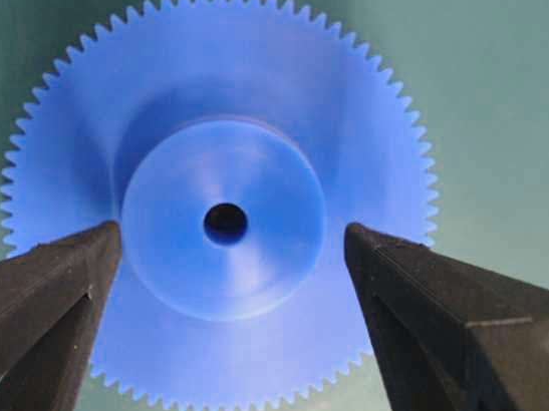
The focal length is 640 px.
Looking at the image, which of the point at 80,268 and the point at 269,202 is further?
the point at 269,202

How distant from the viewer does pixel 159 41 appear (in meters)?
0.156

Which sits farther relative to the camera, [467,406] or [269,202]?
[269,202]

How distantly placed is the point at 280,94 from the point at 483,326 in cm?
8.5

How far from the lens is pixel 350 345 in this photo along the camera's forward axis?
185 mm

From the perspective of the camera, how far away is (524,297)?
109mm

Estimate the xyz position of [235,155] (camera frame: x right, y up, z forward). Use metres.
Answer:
(-0.009, 0.012, 0.154)

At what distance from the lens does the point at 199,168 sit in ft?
0.502

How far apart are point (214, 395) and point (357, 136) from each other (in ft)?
0.276

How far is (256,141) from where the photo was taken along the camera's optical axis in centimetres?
15.4

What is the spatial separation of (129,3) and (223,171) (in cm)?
5.2

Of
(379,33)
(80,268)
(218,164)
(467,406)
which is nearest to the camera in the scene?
(467,406)

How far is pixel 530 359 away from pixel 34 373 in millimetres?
93

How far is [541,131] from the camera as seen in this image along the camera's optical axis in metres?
0.191

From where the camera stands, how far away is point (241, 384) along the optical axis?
184 millimetres

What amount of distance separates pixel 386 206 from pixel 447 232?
0.029 meters

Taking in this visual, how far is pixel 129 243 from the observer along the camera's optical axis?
155 mm

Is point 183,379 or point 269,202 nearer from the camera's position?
point 269,202

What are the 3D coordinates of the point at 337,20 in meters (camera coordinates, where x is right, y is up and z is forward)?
(0.018, 0.051, 0.178)

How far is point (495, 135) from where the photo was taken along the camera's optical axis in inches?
7.46

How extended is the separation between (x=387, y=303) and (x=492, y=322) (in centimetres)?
3.8

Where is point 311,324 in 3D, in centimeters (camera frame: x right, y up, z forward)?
(1.0, -3.4, 18.1)

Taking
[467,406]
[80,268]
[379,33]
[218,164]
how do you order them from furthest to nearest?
[379,33]
[218,164]
[80,268]
[467,406]
